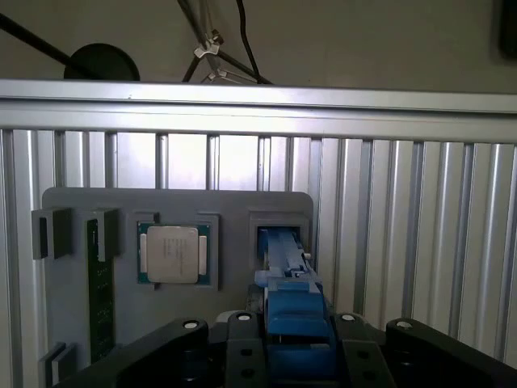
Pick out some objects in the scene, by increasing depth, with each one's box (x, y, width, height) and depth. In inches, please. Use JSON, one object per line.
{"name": "green RAM module", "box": [86, 220, 29, 144], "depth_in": 8.9}
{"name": "metal tripod stand", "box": [178, 0, 94, 84], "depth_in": 26.5}

